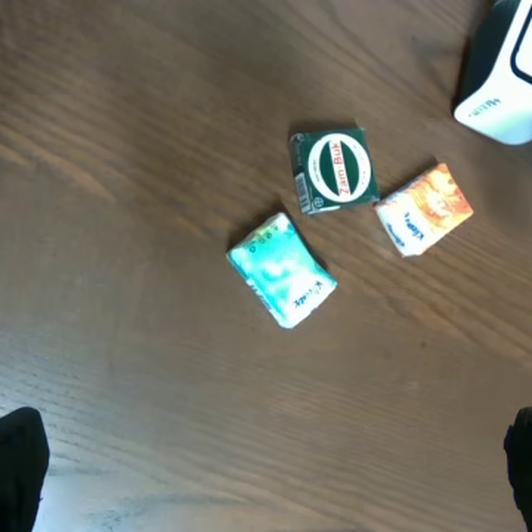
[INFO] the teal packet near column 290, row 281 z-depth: 14.3 in
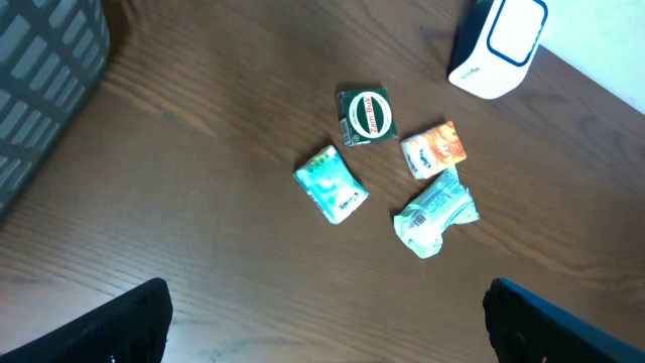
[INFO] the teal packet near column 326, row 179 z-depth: 14.0 in
